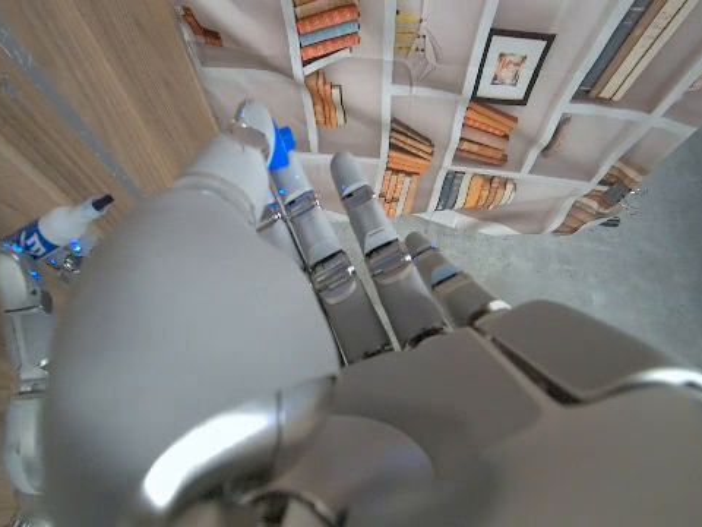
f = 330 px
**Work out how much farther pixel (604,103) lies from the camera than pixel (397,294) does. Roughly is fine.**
46 centimeters.

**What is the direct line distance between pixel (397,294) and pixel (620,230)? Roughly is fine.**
117 centimeters.

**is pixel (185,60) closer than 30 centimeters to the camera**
No.

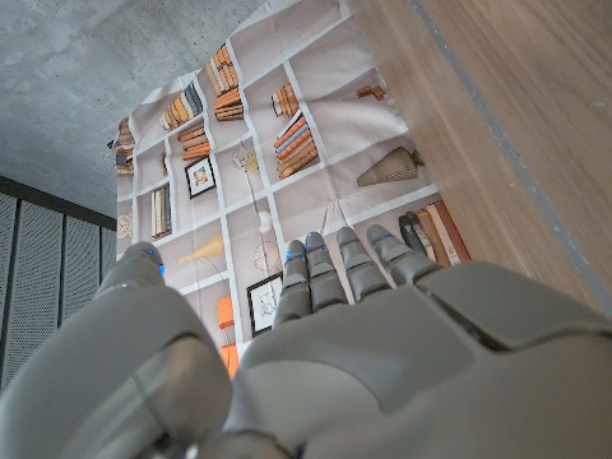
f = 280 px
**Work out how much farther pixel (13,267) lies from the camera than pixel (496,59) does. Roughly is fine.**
84 centimeters.

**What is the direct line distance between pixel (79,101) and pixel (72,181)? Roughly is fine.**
48 centimeters.

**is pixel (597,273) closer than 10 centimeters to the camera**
No.

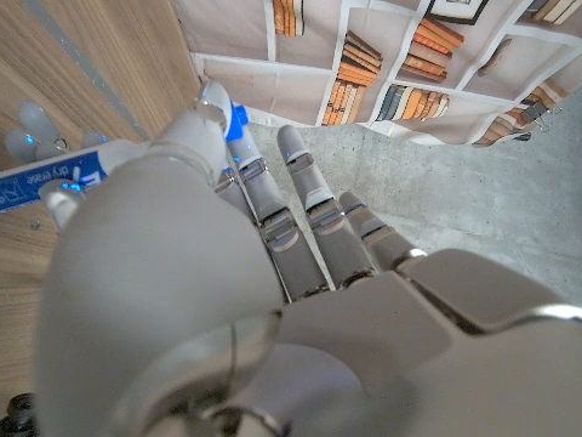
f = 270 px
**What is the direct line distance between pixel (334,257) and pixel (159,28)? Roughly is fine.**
61 centimeters.

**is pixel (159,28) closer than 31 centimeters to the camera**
No.

